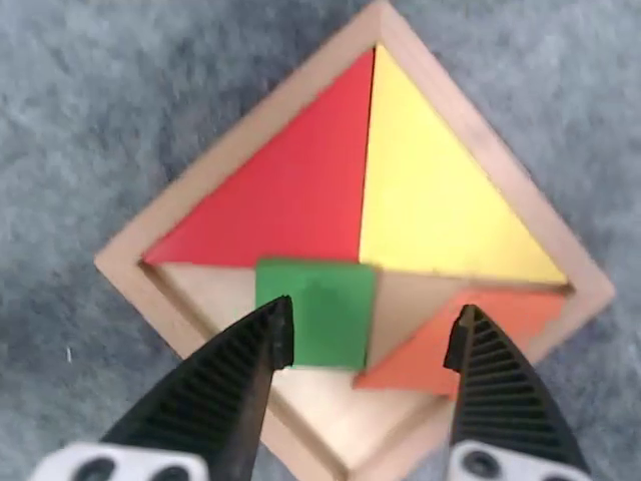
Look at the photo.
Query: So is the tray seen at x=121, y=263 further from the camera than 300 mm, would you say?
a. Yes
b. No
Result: b. No
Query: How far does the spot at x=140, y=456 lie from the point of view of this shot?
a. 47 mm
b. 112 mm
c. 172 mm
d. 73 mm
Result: d. 73 mm
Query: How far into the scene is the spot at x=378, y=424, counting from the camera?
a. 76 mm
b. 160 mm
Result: b. 160 mm
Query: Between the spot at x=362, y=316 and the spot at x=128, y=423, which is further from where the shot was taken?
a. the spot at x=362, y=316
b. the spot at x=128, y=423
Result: a. the spot at x=362, y=316
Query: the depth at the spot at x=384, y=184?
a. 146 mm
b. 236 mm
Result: a. 146 mm
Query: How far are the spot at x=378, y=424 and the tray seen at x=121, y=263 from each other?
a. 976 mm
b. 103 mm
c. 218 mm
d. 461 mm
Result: b. 103 mm
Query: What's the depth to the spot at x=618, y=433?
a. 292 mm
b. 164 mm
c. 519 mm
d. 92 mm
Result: b. 164 mm
